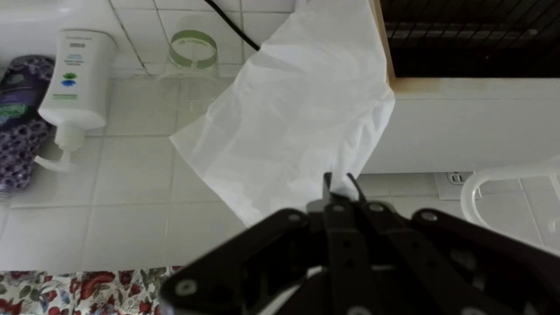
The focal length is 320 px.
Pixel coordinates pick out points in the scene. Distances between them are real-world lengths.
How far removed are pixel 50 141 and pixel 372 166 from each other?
19.01 inches

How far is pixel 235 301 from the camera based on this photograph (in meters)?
0.087

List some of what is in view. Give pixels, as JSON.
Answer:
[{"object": "paper towel", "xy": [288, 113]}]

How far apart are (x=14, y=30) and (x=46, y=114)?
0.536ft

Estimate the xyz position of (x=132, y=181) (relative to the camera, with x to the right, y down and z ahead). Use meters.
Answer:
(-0.227, 0.036, 0.491)

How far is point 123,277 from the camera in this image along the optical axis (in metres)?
0.396

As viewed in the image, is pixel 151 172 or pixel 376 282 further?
pixel 151 172

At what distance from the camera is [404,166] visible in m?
0.441

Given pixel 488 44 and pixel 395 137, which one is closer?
pixel 395 137

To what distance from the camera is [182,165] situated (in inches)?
19.68

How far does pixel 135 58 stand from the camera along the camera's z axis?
1.742 ft

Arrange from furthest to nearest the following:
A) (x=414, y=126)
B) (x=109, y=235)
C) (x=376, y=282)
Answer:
(x=109, y=235) → (x=414, y=126) → (x=376, y=282)

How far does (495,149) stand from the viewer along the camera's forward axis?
39.6cm

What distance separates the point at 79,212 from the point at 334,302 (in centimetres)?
50.6

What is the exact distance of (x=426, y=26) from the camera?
0.421m

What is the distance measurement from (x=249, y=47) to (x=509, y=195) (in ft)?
1.564

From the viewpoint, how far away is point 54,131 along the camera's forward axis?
502 mm

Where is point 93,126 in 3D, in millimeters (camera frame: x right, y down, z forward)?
(-264, -45, 452)
